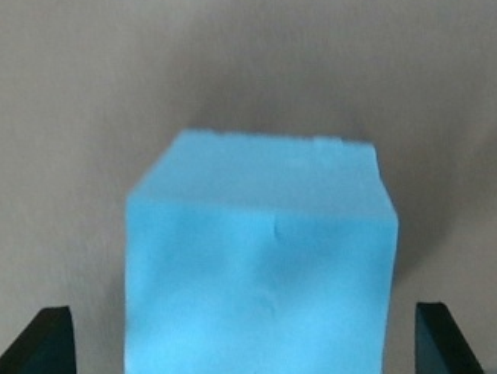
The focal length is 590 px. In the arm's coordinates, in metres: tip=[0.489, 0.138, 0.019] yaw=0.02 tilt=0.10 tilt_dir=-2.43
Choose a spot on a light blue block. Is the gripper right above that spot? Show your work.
Light blue block: pixel (261, 248)
Going straight down, the gripper lands at: (245, 316)
Error right in the image ≈ 0.008 m
Error up in the image ≈ 0.033 m
Image right, in the arm's axes = (cos(yaw), sin(yaw)) = (cos(0.02), sin(0.02)) = (1.000, 0.020)
Image up, in the arm's axes = (-sin(yaw), cos(yaw)) = (-0.020, 1.000)
Move = error right × image right + error up × image up = 0.008 × (1.000, 0.020) + 0.033 × (-0.020, 1.000) = (0.007, 0.033) m
Goal = tip + move = (0.489, 0.138) + (0.007, 0.033) = (0.496, 0.171) m
Length of the move = √(0.007² + 0.033²) = 0.034 m
Lined up (within 0.02 m)? 0.034 ≥ 0.02, so no
